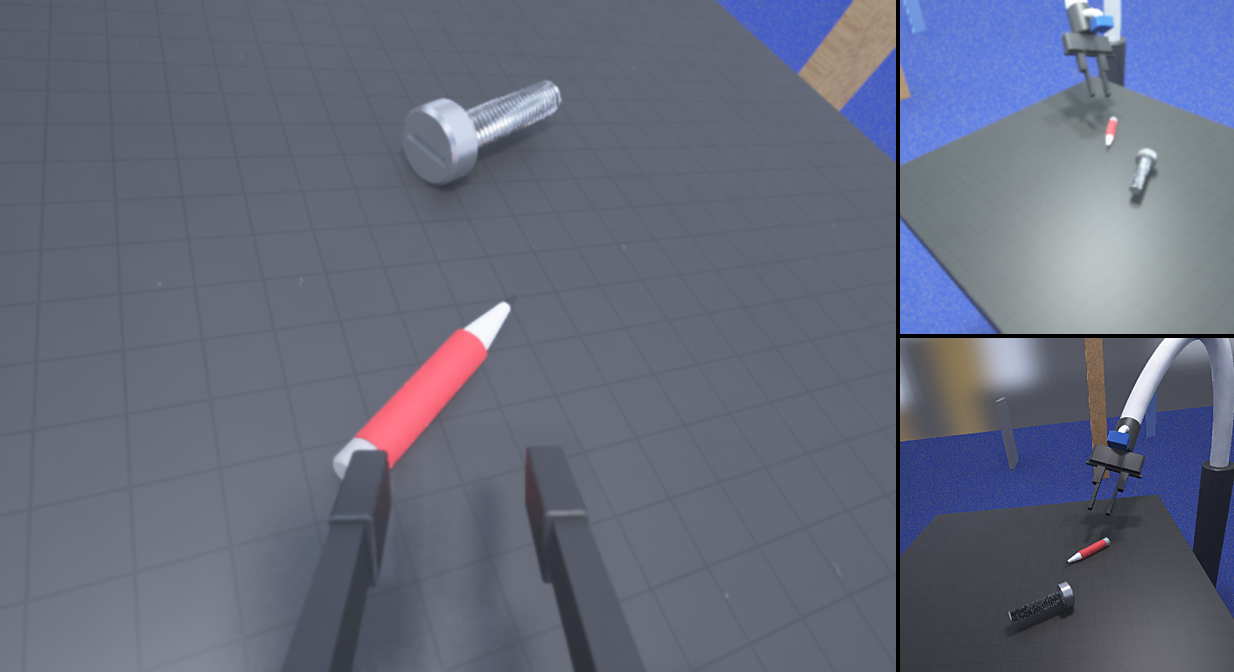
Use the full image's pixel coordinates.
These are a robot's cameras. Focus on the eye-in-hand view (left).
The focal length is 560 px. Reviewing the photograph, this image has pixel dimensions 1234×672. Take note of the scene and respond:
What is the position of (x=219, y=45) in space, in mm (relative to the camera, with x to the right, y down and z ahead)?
(-128, -162, 314)

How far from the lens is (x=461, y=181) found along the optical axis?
0.293 m

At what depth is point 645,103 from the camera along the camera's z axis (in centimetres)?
39.0

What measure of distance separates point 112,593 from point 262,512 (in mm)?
43

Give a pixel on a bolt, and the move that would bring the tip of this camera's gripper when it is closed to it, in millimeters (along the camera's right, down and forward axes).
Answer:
[452,135], offset (0, -124, 130)

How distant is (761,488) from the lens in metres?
0.224

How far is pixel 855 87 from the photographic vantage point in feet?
5.877

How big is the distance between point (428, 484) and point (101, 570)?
0.321 feet

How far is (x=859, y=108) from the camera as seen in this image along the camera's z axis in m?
2.066

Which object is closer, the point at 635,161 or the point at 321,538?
the point at 321,538

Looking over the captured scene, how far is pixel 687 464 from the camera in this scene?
22.3cm

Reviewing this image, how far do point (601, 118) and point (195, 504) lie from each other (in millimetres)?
326

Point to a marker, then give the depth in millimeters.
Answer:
[426, 391], 196 millimeters

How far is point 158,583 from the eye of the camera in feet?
0.517

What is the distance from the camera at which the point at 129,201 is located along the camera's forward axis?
0.234m

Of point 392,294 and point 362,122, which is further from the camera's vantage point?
point 362,122

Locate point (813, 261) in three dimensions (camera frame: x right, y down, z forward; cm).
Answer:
(21.2, -4.3, 32.6)

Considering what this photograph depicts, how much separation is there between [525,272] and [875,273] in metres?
0.228

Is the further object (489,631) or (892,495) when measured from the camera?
(892,495)
